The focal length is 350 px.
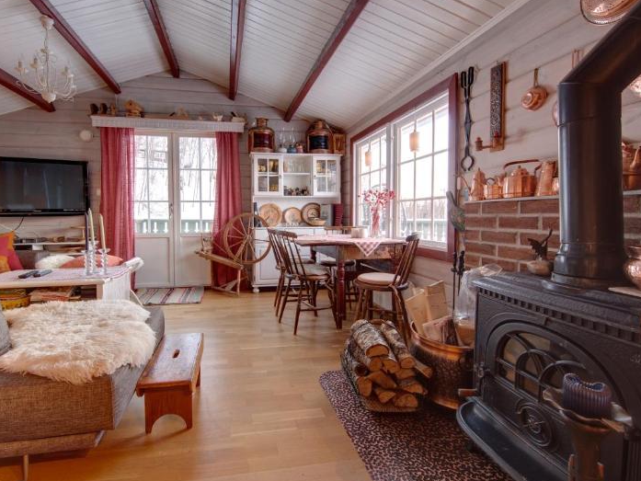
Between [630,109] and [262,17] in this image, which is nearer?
[630,109]

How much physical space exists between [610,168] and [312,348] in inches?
84.4

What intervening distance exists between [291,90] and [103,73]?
7.75 ft

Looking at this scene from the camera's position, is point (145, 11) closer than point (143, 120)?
Yes

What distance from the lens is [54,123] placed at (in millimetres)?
4359

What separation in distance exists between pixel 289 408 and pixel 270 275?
10.0 ft

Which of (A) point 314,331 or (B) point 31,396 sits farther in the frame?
(A) point 314,331

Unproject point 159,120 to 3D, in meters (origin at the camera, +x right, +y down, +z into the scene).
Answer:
(-2.25, -1.65, 4.55)

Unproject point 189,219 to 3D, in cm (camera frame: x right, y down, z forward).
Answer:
(-199, -32, 501)

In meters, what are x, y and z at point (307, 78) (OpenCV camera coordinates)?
(-0.17, -1.78, 3.76)

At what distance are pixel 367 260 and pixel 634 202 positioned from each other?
2.28m

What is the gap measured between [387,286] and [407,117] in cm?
172

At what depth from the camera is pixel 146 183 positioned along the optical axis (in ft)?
15.7

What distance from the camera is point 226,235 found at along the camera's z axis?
4838mm

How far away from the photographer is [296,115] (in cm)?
510

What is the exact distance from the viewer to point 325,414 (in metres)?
1.88

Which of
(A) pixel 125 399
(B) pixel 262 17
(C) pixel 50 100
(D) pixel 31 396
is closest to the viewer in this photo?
(D) pixel 31 396

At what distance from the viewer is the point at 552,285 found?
4.22 ft

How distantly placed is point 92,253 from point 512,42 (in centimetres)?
314

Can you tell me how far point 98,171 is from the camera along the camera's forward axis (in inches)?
179

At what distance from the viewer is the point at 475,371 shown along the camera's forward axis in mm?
1672

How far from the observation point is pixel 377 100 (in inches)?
150

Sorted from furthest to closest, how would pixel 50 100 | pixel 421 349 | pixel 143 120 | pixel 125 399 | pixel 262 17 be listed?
pixel 143 120, pixel 262 17, pixel 50 100, pixel 421 349, pixel 125 399
